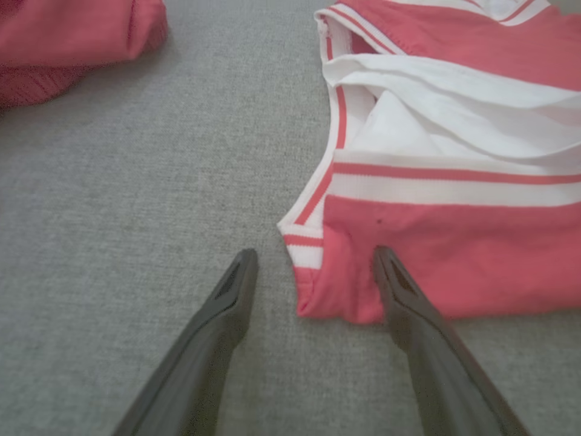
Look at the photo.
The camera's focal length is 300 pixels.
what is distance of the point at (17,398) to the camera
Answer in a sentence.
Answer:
Along the camera's viewing axis, the point at (17,398) is 8.6 centimetres out.
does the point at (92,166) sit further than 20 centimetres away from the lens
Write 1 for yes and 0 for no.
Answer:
0
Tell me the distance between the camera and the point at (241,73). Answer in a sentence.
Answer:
The point at (241,73) has a depth from the camera of 16.7 centimetres.
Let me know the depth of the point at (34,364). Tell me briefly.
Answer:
The point at (34,364) sits 9.0 centimetres from the camera.
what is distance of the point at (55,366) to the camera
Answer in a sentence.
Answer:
By my estimate, the point at (55,366) is 9.0 centimetres from the camera.
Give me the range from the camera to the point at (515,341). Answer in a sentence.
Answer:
Measured from the camera, the point at (515,341) is 9.0 centimetres away.
